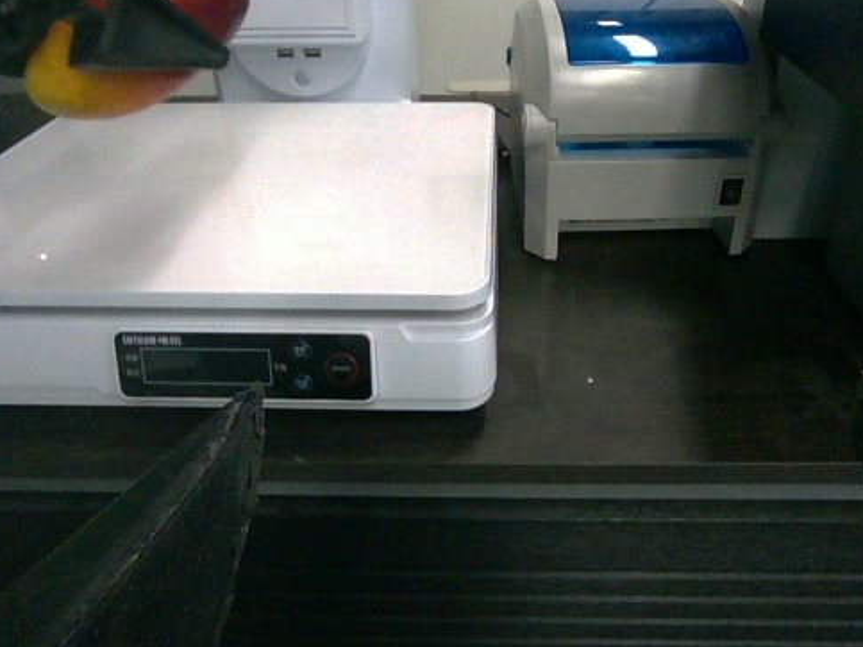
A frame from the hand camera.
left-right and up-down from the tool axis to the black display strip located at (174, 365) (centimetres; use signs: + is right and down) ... (-17, 17)
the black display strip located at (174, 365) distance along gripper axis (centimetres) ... 21
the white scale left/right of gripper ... left
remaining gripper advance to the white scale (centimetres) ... 25
